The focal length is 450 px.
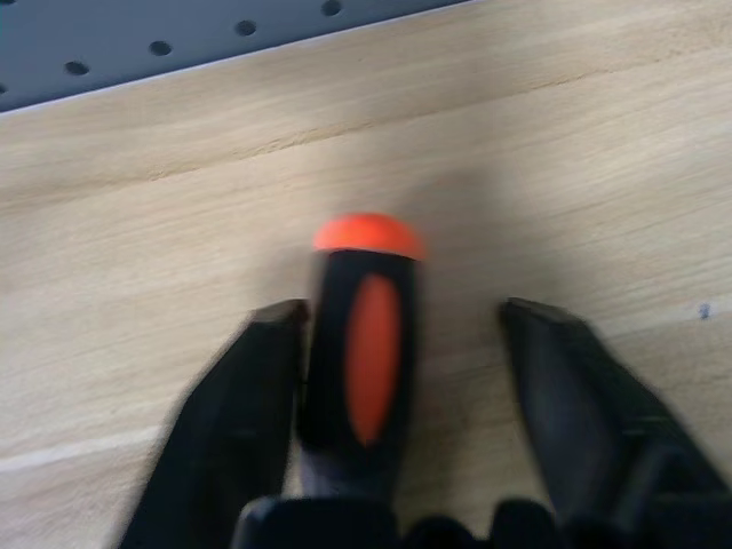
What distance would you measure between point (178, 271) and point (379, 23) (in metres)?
0.10

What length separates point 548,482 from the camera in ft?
0.27

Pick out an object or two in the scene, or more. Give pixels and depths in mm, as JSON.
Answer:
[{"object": "orange-and-black handle", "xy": [360, 332], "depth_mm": 93}]

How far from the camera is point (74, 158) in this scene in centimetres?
14.0

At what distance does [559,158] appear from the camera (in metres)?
0.13

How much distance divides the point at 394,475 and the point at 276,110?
0.353 feet

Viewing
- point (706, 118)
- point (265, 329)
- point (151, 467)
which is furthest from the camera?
point (706, 118)

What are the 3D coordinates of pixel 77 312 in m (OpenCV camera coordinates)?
(-0.082, 0.010, 0.126)

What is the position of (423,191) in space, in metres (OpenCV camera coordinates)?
(0.016, -0.024, 0.127)

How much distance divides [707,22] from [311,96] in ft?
0.39

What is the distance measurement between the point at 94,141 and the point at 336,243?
0.313ft

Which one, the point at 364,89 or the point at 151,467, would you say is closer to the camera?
the point at 151,467

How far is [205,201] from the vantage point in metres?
0.13

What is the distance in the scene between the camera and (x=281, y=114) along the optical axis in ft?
0.45

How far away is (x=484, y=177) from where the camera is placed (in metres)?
0.13

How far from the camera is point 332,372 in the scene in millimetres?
92

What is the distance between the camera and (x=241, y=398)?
0.233 feet

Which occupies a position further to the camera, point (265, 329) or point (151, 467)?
point (265, 329)
